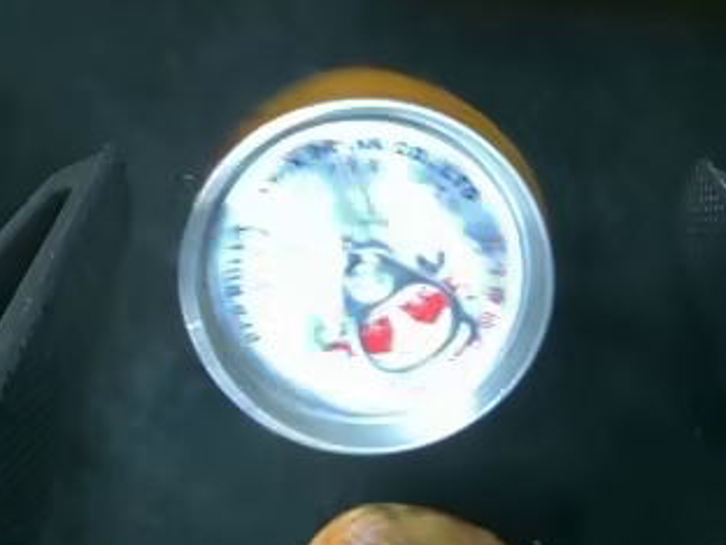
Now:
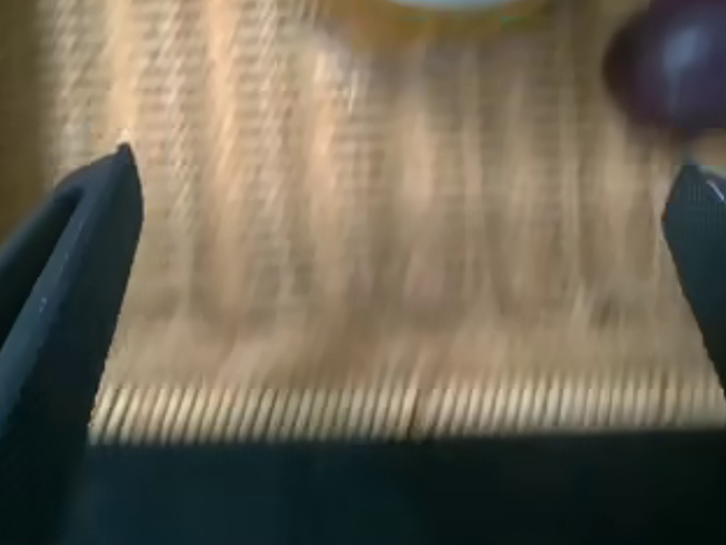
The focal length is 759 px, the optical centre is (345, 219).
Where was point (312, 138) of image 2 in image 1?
out of view
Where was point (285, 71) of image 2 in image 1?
out of view
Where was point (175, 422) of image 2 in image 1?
out of view
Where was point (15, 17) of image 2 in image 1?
out of view
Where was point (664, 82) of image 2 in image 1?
out of view
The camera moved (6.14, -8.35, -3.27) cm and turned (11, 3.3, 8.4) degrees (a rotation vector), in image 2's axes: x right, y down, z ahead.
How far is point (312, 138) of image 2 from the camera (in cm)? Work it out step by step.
In image 1: out of view, so can't triangulate
Estimated depth ~ 22.7 cm
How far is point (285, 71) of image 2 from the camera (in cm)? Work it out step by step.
In image 1: out of view, so can't triangulate
Estimated depth ~ 22.7 cm
